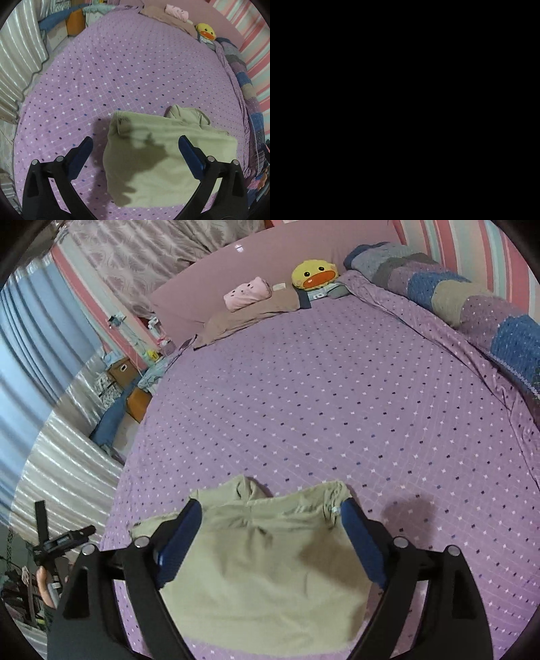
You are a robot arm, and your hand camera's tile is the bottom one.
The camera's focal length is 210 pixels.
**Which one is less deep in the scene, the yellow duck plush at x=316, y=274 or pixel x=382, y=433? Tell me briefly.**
Pixel x=382, y=433 is closer.

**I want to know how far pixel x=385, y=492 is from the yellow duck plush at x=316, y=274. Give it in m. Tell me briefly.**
It comes to 1.25 metres.

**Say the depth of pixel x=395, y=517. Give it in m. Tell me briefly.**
That's 0.31 metres.

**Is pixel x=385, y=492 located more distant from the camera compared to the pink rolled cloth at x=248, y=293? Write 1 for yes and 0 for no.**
0

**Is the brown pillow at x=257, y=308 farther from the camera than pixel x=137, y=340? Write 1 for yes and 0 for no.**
0

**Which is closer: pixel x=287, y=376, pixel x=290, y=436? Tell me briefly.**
That's pixel x=290, y=436.

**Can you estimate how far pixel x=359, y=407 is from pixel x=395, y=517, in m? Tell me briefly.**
My estimate is 0.27 metres.

